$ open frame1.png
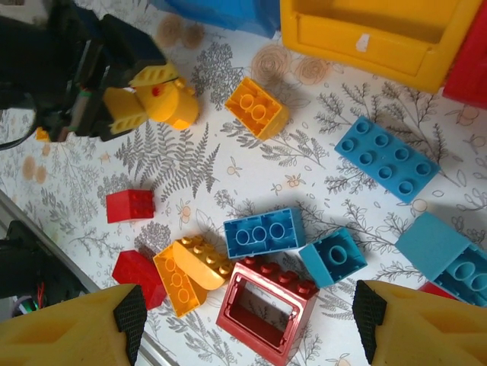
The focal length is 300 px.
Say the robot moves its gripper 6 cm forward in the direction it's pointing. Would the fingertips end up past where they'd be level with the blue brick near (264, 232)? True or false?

False.

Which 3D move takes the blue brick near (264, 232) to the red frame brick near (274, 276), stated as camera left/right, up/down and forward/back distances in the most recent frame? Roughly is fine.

Right 1 cm, down 3 cm, back 2 cm.

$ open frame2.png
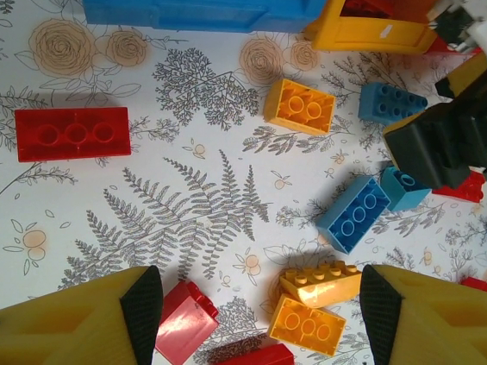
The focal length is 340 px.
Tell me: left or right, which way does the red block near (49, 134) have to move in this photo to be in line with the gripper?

Right.

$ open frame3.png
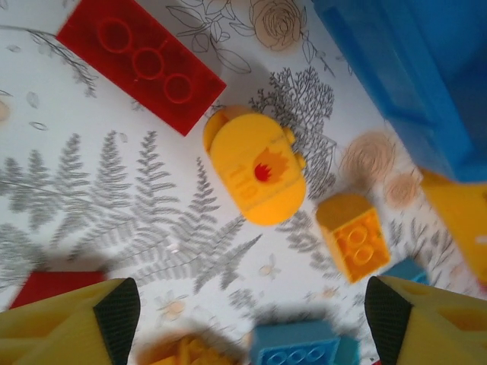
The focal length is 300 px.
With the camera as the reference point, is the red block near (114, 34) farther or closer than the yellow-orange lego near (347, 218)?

Closer.

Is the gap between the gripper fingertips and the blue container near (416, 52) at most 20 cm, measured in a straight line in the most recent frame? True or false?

True.

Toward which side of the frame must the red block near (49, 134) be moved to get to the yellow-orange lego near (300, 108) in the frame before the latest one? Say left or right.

Right.

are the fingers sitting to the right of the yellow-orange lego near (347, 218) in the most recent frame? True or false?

False.

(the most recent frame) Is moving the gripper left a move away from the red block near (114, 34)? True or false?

False.

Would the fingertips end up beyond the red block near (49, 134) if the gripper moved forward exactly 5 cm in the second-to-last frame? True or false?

False.

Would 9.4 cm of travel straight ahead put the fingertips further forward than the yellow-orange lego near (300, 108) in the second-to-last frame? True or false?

False.

